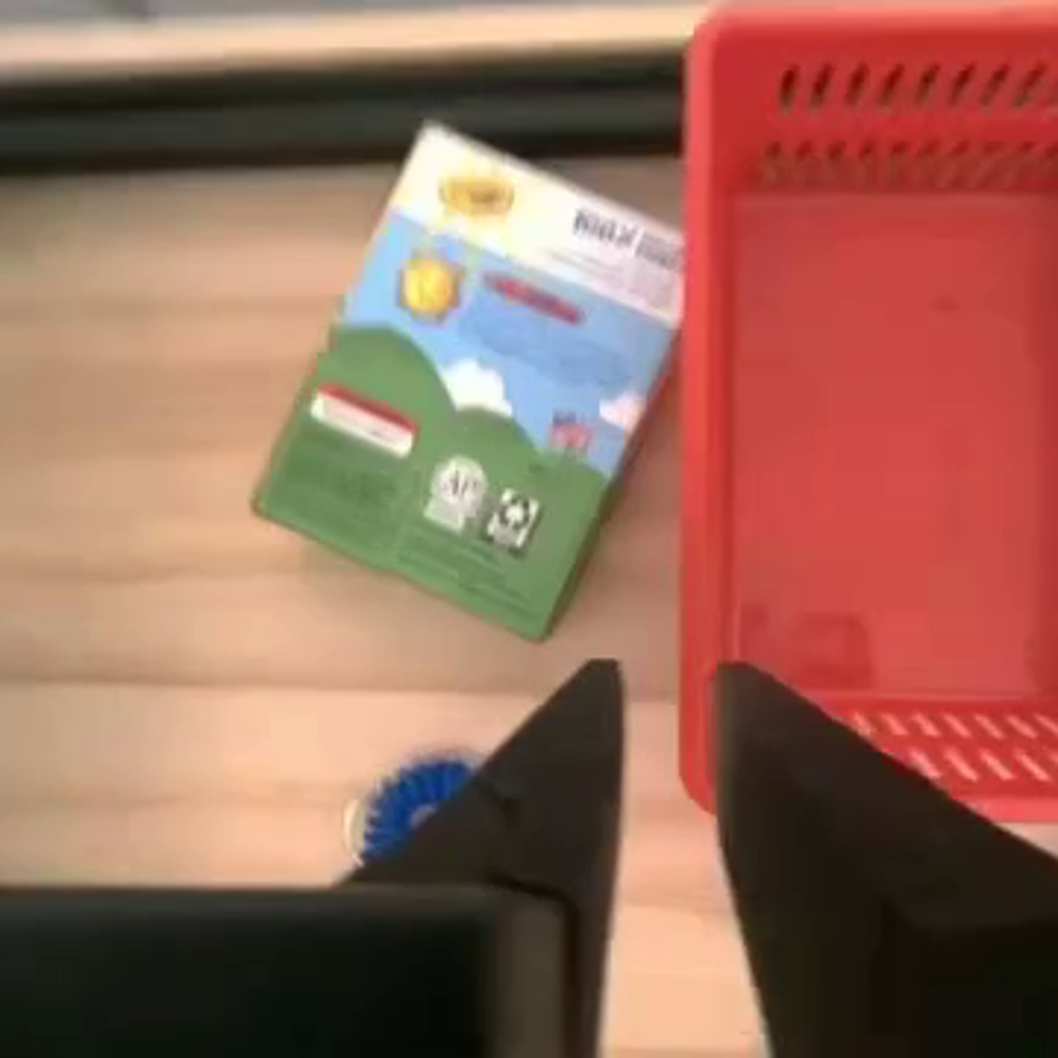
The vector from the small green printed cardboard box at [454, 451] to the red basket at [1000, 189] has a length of 13.6 centimeters.
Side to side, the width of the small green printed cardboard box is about 7.1 centimeters.
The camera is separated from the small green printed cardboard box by 20.9 centimeters.
